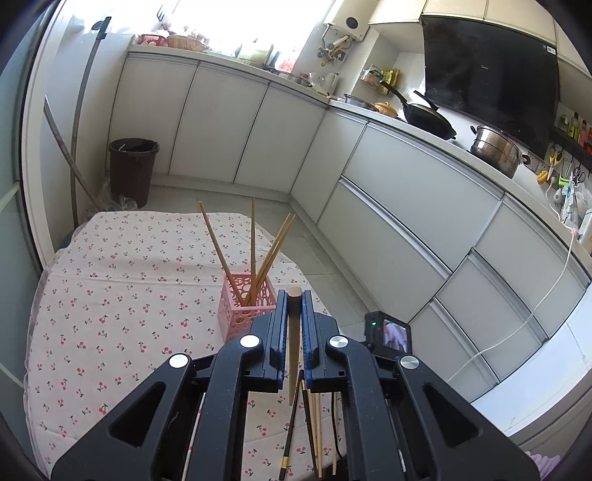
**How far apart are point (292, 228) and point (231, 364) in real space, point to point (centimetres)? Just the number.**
128.7

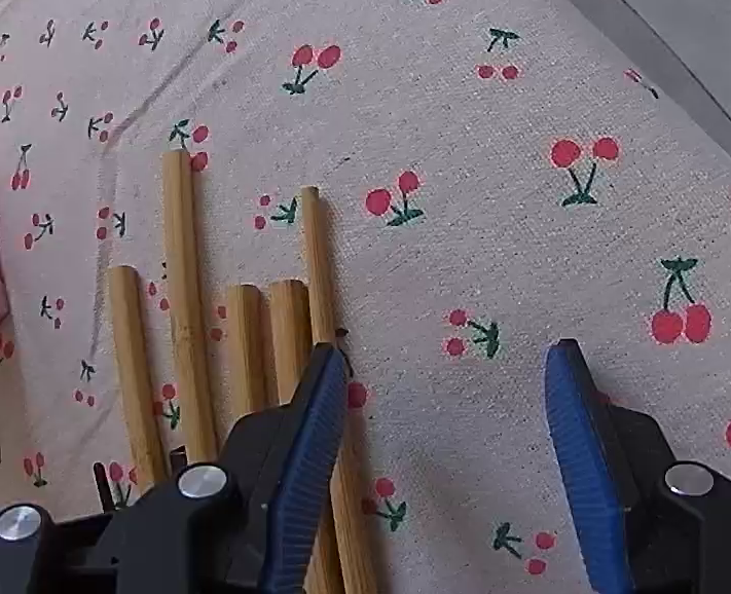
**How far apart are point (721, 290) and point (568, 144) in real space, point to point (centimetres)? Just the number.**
4.5

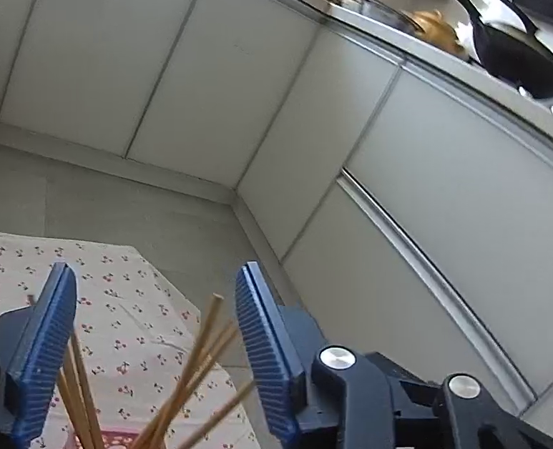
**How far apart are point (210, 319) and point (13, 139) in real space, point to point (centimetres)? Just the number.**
108.1

